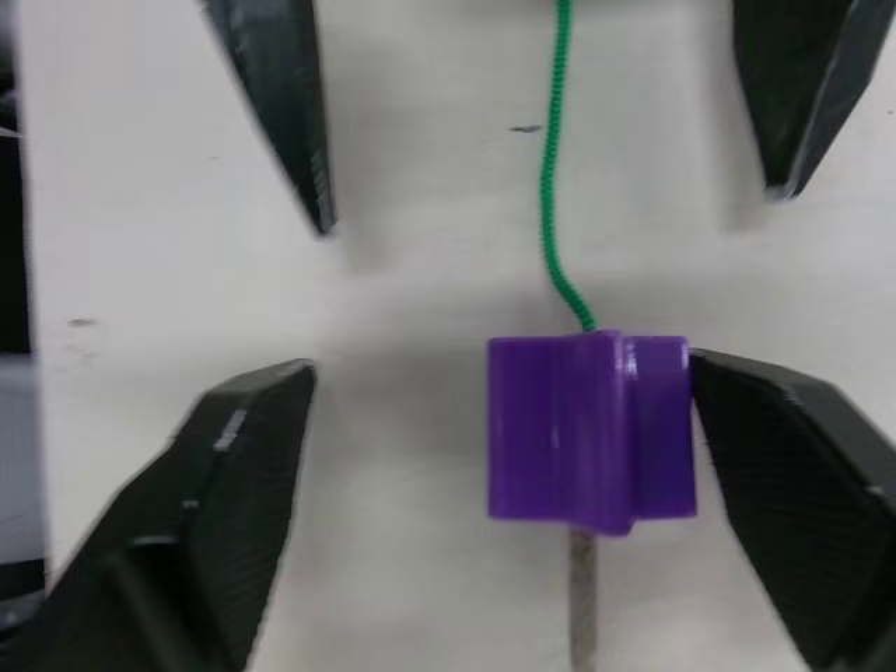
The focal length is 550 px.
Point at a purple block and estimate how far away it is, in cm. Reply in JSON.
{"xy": [590, 409], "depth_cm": 8.5}
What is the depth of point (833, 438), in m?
0.064
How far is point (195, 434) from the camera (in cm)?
6.7
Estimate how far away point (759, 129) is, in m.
0.097
